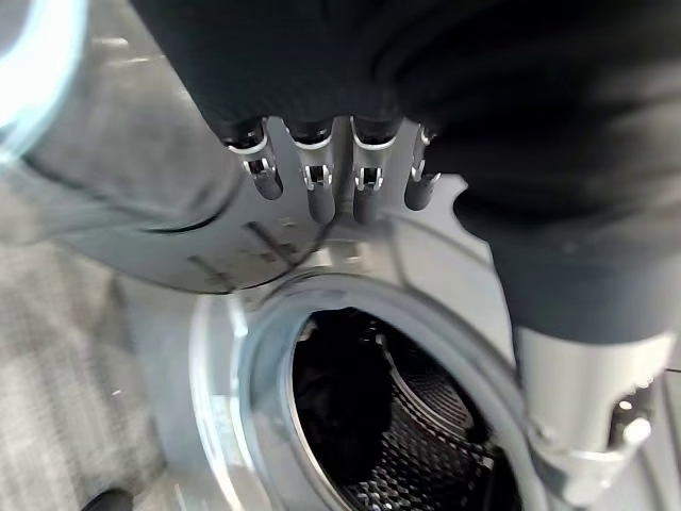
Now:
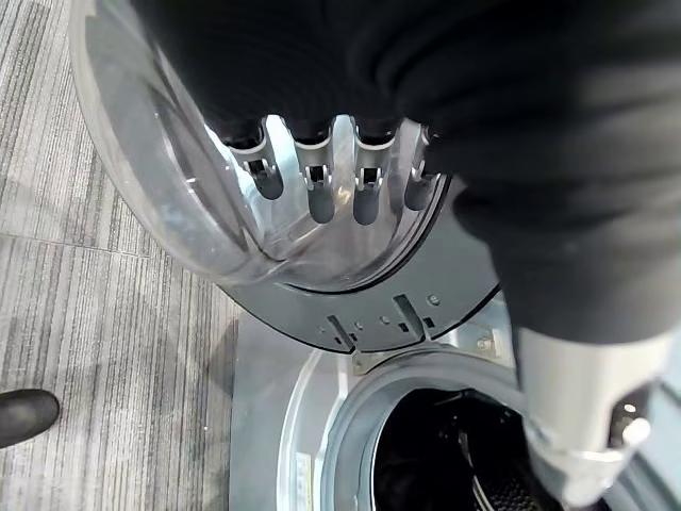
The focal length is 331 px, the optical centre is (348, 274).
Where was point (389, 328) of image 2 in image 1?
[257, 260]
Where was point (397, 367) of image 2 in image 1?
[284, 297]
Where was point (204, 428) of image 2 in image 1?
[117, 392]
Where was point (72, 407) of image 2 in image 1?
out of view
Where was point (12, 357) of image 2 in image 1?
out of view
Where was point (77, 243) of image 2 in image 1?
out of view
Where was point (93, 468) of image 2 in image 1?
out of view
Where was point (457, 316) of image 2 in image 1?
[319, 238]
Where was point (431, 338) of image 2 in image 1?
[303, 264]
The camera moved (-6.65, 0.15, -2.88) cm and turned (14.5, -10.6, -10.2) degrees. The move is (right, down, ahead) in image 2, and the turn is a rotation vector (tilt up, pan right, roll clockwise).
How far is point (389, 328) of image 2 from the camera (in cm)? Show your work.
Same point in image 1: (257, 260)
Lens distortion: small
Without the rotation = (257, 260) rotated by (-14.5, 10.6, 10.2) degrees = (316, 333)
Disparity in x = 316 - 389 = -73 px
Pixels from centre = 316 - 348 = -32 px
Depth = (focal length · move right - pixels from centre · move ahead) / disparity = (331 · (-6.65) - (-32) · (-2.88)) / (-73) = (-2201.15 - 92.16) / (-73) = -2293.31 / (-73) = 31.4 cm
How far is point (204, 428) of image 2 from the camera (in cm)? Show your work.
Same point in image 1: (117, 392)
Lens distortion: small
Without the rotation = (117, 392) rotated by (-14.5, 10.6, 10.2) degrees = (156, 437)
Disparity in x = 156 - 204 = -48 px
Pixels from centre = 156 - 348 = -192 px
Depth = (focal length · move right - pixels from centre · move ahead) / disparity = (331 · (-6.65) - (-192) · (-2.88)) / (-48) = (-2201.15 - 552.96) / (-48) = -2754.11 / (-48) = 57.4 cm
